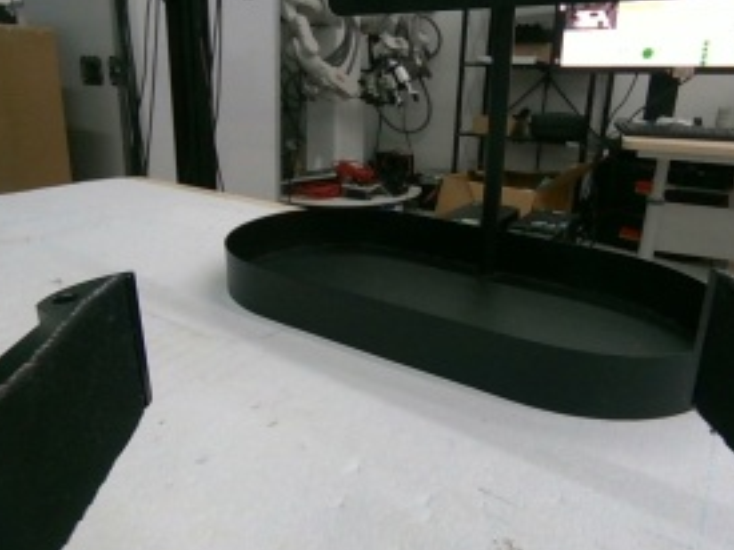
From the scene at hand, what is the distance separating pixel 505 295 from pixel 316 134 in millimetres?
3283

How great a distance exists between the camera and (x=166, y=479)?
0.650 ft

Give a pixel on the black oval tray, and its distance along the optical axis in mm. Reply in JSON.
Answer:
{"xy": [431, 327], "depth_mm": 266}

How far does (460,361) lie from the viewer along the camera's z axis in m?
0.262

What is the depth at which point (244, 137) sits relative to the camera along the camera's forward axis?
2812mm

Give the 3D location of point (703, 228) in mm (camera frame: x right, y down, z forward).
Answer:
(995, -139, 1731)

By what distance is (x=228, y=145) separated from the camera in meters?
2.739

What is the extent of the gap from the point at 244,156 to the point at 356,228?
252.6cm

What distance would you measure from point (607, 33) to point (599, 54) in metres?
0.058

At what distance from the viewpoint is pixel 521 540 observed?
7.01 inches

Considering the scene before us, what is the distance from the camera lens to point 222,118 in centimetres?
267.6

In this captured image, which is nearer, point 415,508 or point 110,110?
point 415,508

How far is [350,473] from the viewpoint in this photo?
8.06 inches

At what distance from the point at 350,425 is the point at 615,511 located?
99 millimetres

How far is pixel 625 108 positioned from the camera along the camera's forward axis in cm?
300.0

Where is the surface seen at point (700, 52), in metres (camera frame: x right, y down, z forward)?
(0.878, -0.588, 1.534)

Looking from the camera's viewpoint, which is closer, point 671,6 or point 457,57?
point 671,6

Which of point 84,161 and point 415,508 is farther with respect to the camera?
point 84,161
